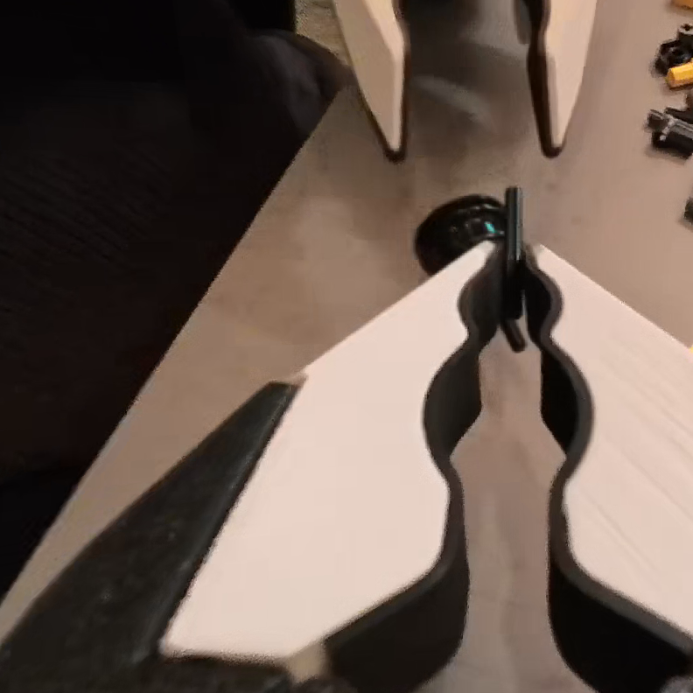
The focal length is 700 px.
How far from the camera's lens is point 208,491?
0.087 metres

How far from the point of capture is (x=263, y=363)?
0.221 metres

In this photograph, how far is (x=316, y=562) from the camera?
0.076m

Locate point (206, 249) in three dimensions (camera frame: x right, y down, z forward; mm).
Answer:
(-50, -38, 295)

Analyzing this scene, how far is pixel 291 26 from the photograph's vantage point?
42.5cm

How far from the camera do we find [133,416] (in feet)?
0.725

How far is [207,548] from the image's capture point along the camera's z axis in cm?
8.0

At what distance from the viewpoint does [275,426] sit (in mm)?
95

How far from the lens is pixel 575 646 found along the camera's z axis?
0.245 ft

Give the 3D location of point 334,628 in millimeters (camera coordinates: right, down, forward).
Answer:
(0, 26, 69)

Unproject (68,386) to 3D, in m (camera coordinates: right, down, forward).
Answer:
(-0.088, 0.013, 0.270)

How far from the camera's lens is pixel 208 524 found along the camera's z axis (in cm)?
8.3
